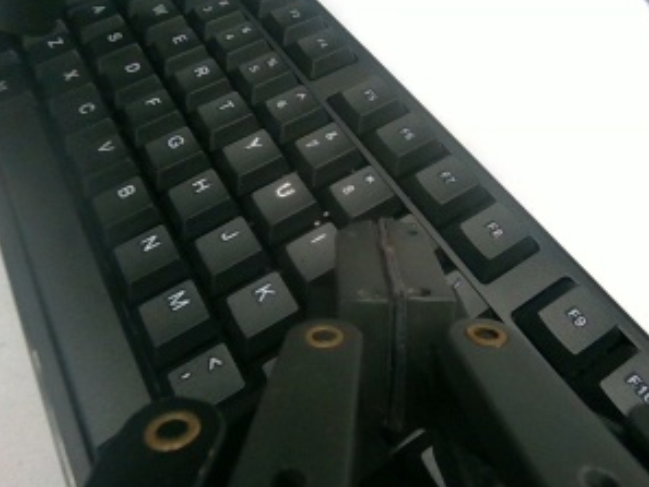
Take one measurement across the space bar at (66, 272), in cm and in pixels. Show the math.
True size ≈ 1.7 cm
Endpoints: (32, 286), (95, 262)
Apparent size = sqrt((95 - 32)^2 + (286 - 262)^2) = 67 px
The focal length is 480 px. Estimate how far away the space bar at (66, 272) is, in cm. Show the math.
Depth = focal length * true size / apparent size = 480 * 1.7 / 67 = 12.2 cm
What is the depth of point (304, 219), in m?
0.126
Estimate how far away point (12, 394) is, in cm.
12.4
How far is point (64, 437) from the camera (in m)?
0.105
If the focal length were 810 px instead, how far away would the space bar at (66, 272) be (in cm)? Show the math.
Depth = focal length * true size / apparent size = 810 * 1.7 / 67 = 20.6 cm
